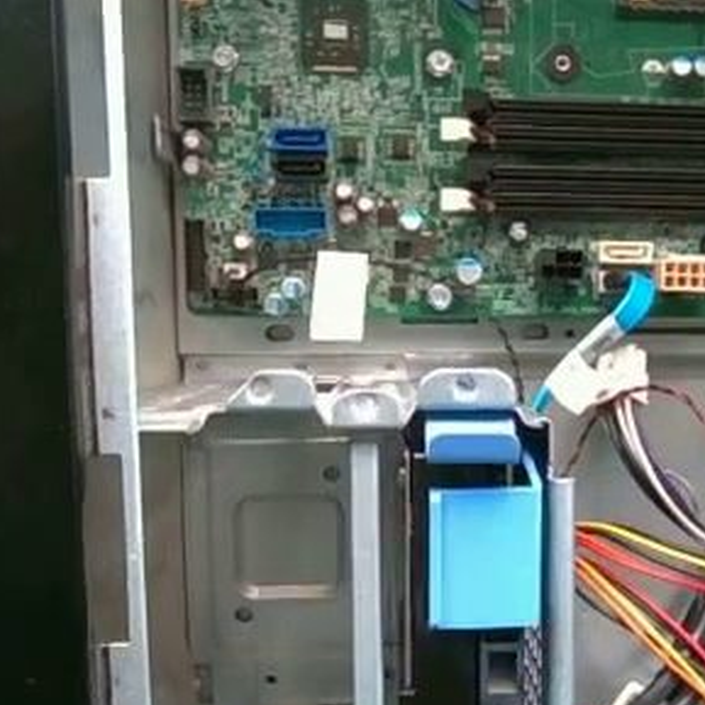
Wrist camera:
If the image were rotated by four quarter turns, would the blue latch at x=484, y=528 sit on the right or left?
Right.
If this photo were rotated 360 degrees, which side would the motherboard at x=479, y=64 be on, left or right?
Right.
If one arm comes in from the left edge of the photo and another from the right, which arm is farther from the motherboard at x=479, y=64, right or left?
Left.
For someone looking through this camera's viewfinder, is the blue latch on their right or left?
Right.
